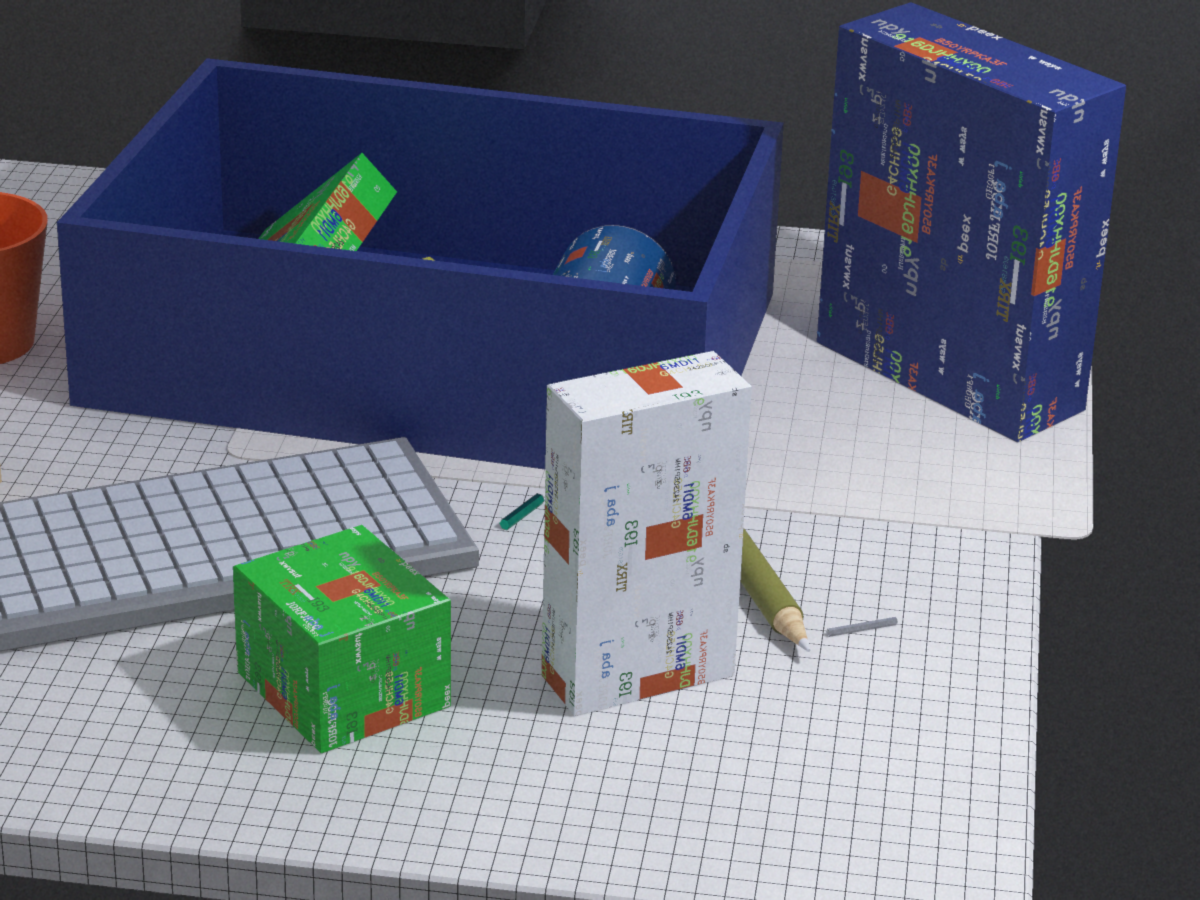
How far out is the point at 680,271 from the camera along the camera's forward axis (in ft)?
6.150

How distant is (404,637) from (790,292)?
0.542 metres

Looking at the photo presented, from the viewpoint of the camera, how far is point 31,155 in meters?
3.907

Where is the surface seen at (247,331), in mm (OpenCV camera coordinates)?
(-203, -68, 1673)

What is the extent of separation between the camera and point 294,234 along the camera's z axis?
175.6 centimetres

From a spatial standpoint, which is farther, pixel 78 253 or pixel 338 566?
pixel 78 253

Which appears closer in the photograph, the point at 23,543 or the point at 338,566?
the point at 338,566

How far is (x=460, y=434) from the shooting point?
167.5 centimetres

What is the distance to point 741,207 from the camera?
5.604ft

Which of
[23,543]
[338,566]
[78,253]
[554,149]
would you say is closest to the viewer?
[338,566]

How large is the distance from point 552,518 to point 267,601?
14.6 cm

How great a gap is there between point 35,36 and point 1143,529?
195.3 centimetres

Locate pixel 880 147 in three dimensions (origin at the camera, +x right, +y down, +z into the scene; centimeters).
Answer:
(16.6, -18.0, 172.3)

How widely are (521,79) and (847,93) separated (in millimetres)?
2491

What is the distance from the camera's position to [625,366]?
1.629m

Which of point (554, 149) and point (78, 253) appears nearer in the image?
point (78, 253)

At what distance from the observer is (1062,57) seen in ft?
14.159

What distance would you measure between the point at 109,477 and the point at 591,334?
0.946 ft

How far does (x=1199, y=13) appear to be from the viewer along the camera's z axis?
4.490 meters

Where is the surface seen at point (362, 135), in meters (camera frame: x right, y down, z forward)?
(-0.154, -0.203, 1.878)

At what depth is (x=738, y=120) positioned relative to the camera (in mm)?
1821

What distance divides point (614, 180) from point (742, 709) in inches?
19.41

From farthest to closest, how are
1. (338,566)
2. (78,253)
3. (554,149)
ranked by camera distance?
(554,149), (78,253), (338,566)
